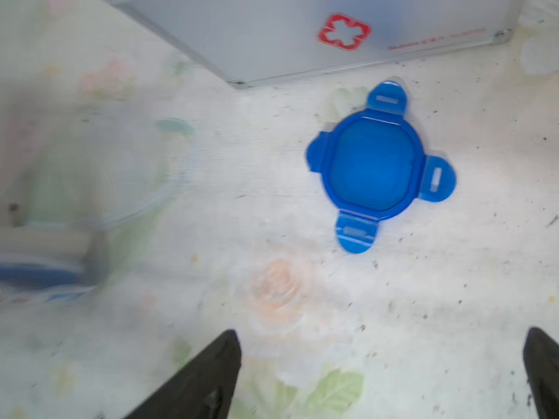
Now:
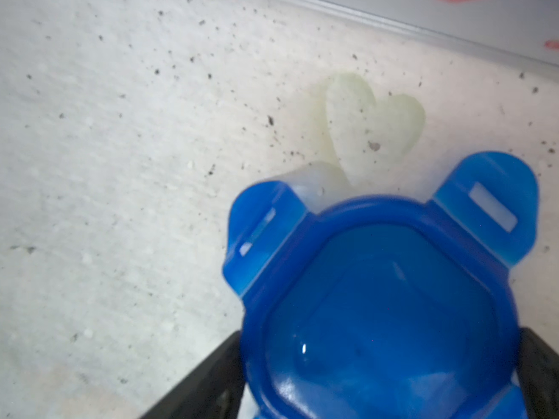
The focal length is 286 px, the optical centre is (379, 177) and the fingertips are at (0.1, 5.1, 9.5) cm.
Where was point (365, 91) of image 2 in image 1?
[345, 91]
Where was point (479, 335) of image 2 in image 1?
[403, 144]
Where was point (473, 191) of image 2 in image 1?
[377, 97]
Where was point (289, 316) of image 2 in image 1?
[335, 167]
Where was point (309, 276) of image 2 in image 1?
[341, 149]
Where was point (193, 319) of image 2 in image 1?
[305, 199]
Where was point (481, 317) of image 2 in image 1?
[401, 138]
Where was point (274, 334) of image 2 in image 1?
[331, 176]
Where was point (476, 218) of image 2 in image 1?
[383, 105]
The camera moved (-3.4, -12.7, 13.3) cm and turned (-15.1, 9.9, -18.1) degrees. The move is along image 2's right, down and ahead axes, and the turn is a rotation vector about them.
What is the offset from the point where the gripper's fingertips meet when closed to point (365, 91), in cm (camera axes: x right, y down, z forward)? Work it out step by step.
In image 1: (345, 91)
Lens distortion: small, but non-square pixels can throw off triangulation
Estimated depth ≈ 10.0 cm
Right of the camera ≈ -0.5 cm
Down from the camera ≈ -2.8 cm
Offset = (right, down, depth) − fingertips = (-0.5, -2.8, 10.0) − (0.1, 5.1, 9.5) = (-0.6, -7.9, 0.5) cm
Is that point where the fingertips would close? no
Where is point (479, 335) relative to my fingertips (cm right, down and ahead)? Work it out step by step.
In image 1: (403, 144)
Lens distortion: small
Without the rotation = (403, 144) rotated by (15.1, -9.9, 18.1) degrees = (376, 67)
Disparity in y = 67 − 335 = -268 px
Pixels from centre = 67 − 177 = -110 px
Depth = (focal length × move down − pixels from centre × move ahead) ÷ disparity = (286 × (-12.7) − (-110) × 13.3) ÷ (-268) = (-3632.2 − (-1463)) ÷ (-268) = -2169.2 ÷ (-268) = 8.1 cm
Right of the camera ≈ 2.8 cm
Down from the camera ≈ 4.2 cm
Offset = (right, down, depth) − fingertips = (2.8, 4.2, 8.1) − (0.1, 5.1, 9.5) = (2.7, -0.9, -1.4) cm
Is that point where the fingertips would close? maybe
